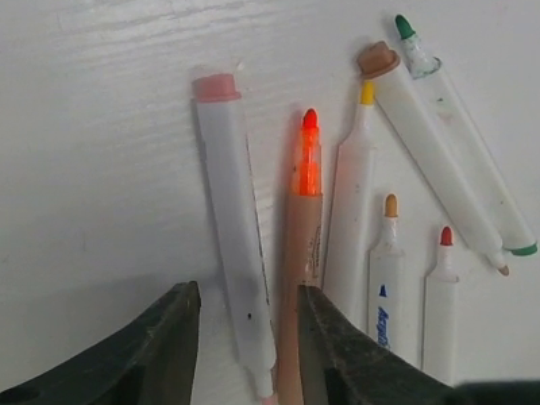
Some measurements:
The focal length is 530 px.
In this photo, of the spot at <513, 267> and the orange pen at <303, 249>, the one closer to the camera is the orange pen at <303, 249>.
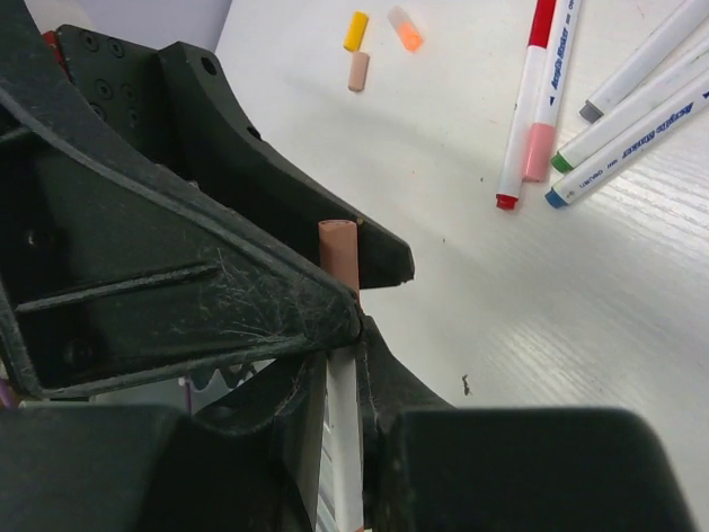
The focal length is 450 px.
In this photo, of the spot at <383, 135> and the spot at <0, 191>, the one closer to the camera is the spot at <0, 191>.
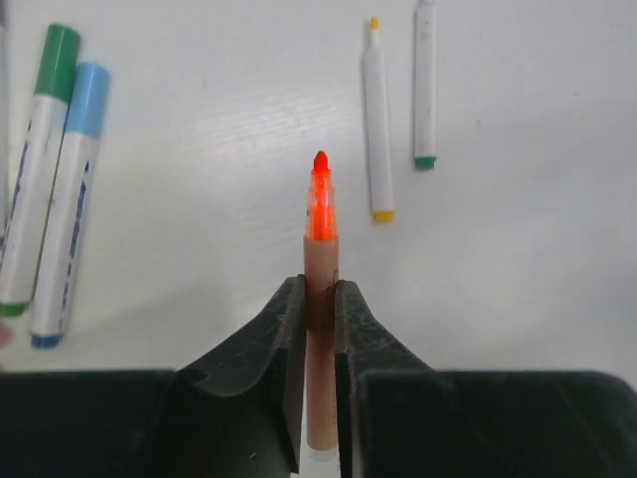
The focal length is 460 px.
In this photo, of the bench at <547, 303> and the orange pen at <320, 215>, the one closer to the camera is the orange pen.
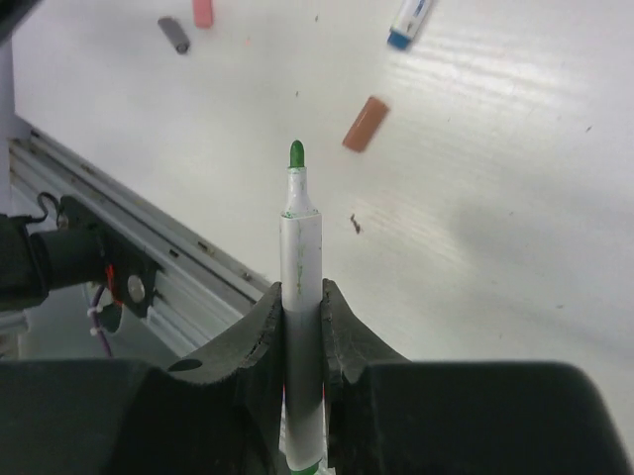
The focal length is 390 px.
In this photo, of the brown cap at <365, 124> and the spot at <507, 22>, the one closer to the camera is the spot at <507, 22>.
